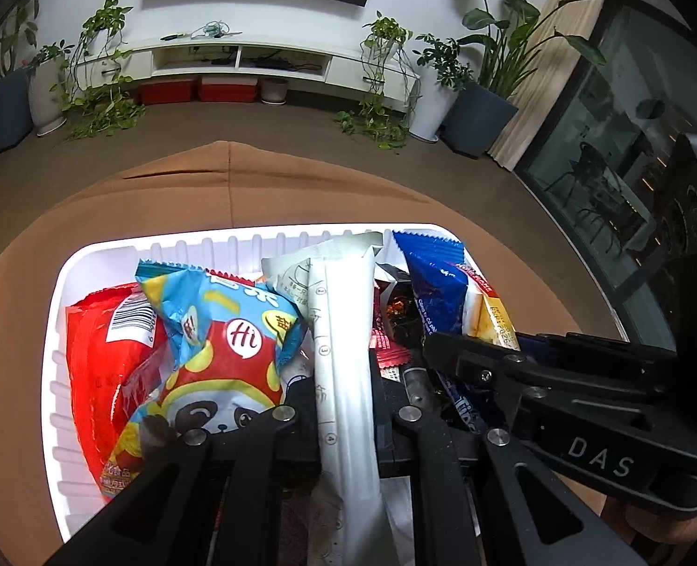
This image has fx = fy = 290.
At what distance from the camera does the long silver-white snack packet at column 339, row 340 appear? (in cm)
9.6 cm from the camera.

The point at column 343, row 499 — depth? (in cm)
Somewhere near 6.2 cm.

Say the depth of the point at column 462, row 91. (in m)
1.737 m.

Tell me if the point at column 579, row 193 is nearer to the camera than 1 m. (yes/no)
no

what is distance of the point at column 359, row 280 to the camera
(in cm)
Roughly 11.2 cm from the viewpoint.

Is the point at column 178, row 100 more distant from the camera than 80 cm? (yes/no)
yes

